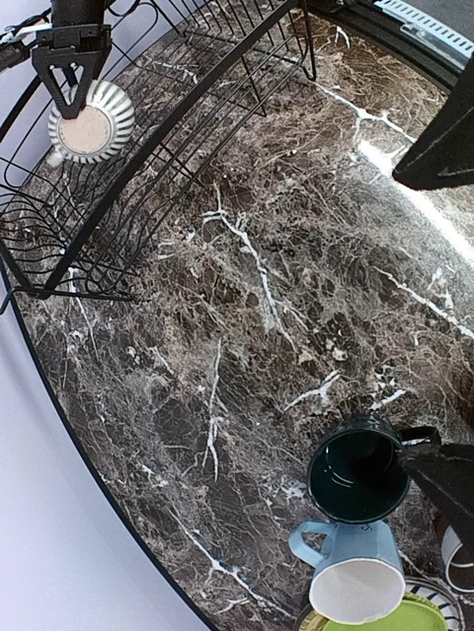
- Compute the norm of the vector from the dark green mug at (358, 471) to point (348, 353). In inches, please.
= 5.0
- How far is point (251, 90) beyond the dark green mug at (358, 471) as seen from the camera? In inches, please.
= 2.9
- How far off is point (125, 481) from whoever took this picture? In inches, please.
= 16.5
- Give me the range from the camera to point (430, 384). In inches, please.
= 12.0
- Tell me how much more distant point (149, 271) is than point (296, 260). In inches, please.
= 2.5
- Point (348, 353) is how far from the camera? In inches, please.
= 13.2
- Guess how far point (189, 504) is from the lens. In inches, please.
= 15.2
